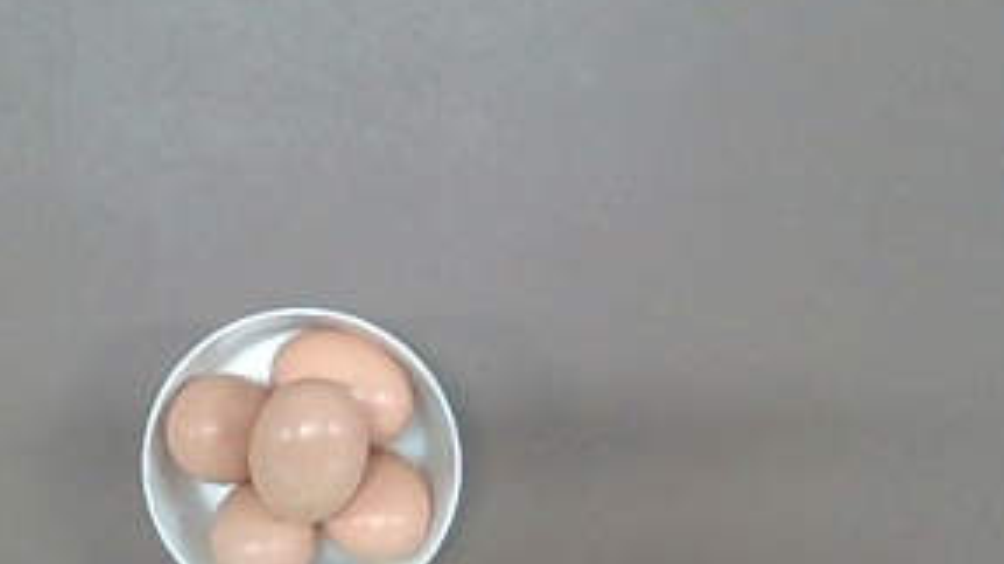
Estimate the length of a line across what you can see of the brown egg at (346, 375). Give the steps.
True span ≈ 5.4 cm
Opposite edges: (287, 340), (410, 413)
Apparent span = √((410 − 287)² + (413 − 340)²) = 143 px
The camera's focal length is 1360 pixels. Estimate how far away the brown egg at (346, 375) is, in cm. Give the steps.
Depth = focal length × true span ÷ apparent span = 1360 × 5.4 ÷ 143 = 51.4 cm
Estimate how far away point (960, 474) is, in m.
0.554
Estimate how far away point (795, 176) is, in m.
0.533
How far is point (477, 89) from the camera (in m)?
0.529
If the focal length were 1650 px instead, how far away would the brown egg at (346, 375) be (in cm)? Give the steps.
Depth = focal length × true span ÷ apparent span = 1650 × 5.4 ÷ 143 = 62.3 cm
